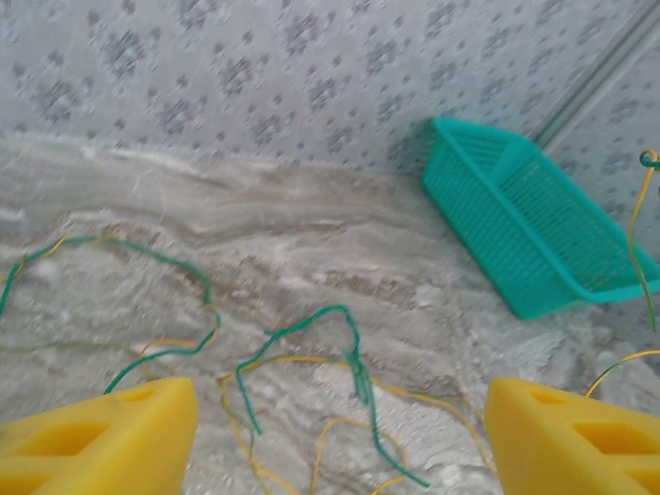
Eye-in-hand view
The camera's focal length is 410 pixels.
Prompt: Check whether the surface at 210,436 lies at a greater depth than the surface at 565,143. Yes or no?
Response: No.

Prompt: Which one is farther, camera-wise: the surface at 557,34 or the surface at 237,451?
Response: surface at 557,34

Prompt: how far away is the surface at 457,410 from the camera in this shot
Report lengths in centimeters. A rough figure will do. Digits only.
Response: 40

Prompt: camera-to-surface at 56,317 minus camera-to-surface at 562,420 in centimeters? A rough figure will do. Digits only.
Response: 23

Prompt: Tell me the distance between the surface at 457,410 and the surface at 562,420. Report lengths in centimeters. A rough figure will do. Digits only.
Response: 36

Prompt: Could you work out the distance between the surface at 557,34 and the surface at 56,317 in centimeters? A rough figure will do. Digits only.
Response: 73

